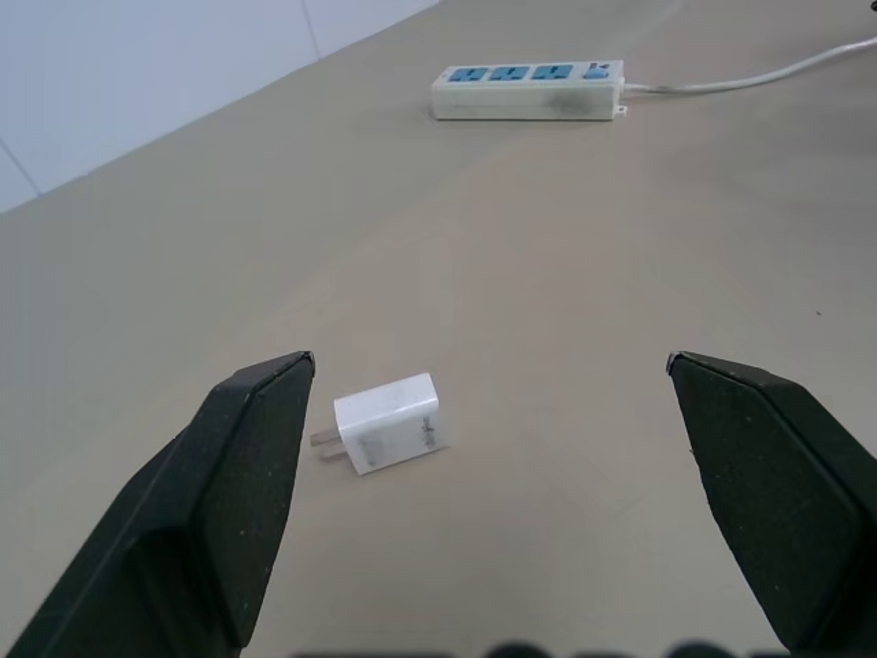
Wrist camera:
* **the power strip seen at 570,89 estimated length (meters):** 0.161
* **the power strip seen at 570,89 compared to the white charger seen at 388,424, nearer:** white charger
